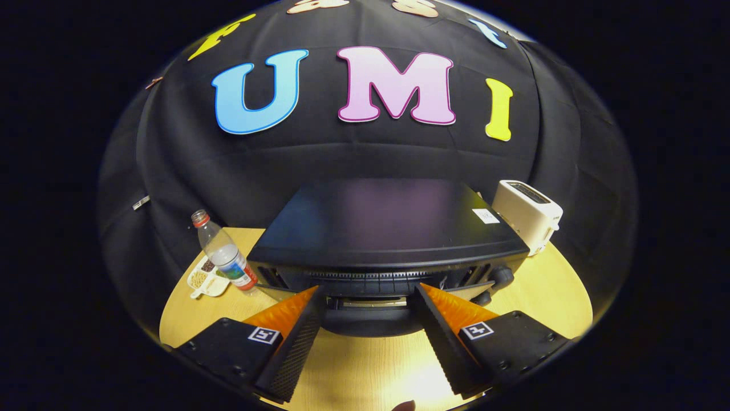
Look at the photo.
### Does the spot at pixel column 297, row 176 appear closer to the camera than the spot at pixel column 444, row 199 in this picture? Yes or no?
no

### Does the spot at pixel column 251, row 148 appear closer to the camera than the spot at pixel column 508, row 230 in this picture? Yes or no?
no

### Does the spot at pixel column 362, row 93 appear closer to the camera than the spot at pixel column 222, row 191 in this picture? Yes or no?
yes

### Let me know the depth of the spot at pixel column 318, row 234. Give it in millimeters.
199 millimeters

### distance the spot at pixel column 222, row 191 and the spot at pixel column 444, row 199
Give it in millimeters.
654 millimeters

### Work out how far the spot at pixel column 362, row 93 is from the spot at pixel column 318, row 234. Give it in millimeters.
448 millimeters

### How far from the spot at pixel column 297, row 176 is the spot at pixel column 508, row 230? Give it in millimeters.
529 millimeters

